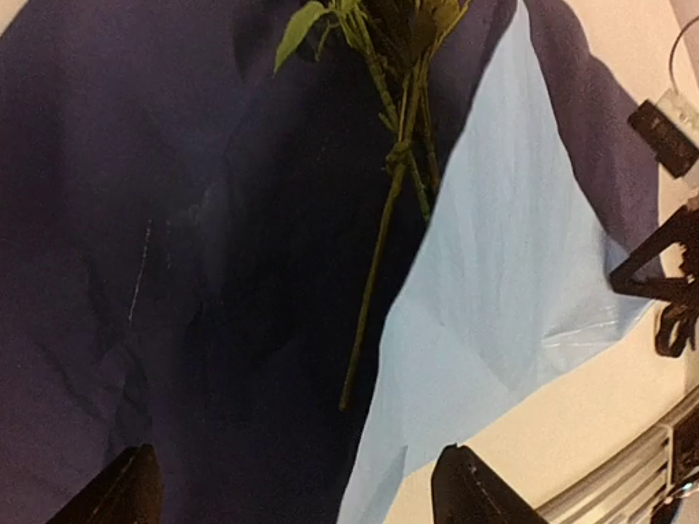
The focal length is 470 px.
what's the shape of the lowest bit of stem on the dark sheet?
long, thin and nearly straight
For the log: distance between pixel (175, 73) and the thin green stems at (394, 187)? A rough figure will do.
0.14 m or so.
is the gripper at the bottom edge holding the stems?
no, its fingers are apart and not gripping the stems.
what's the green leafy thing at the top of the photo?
a bunch of plant stems
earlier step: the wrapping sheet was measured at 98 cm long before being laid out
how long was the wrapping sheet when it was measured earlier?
98 cm
